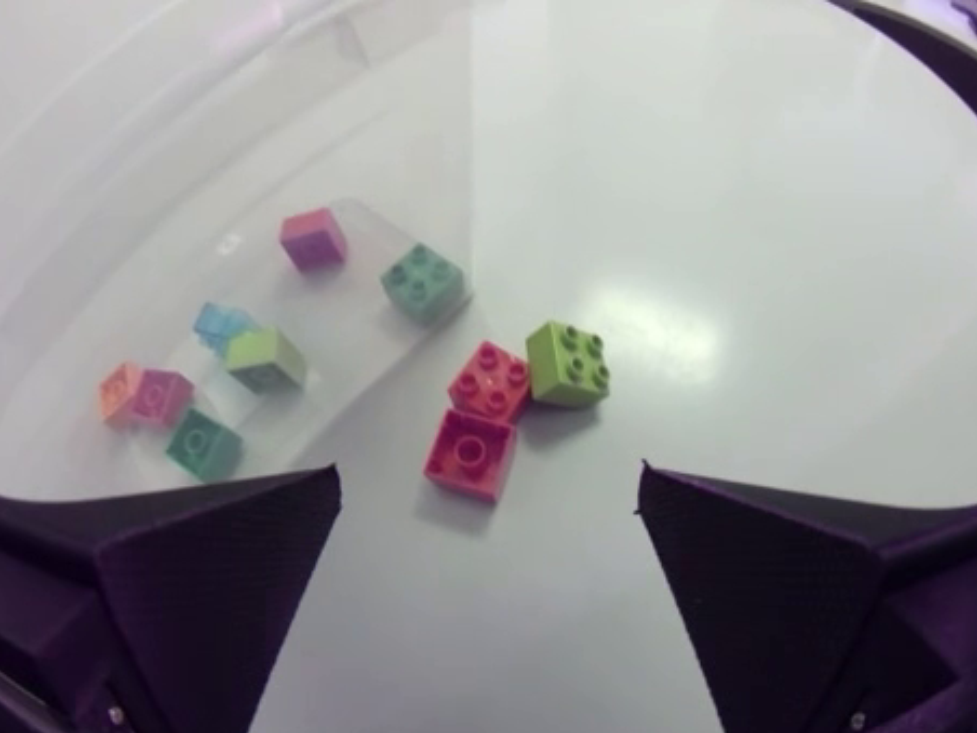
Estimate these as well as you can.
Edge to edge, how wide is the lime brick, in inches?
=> 1.4 in
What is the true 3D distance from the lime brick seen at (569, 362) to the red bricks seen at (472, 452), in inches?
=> 2.3 in
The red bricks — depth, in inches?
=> 8.4 in
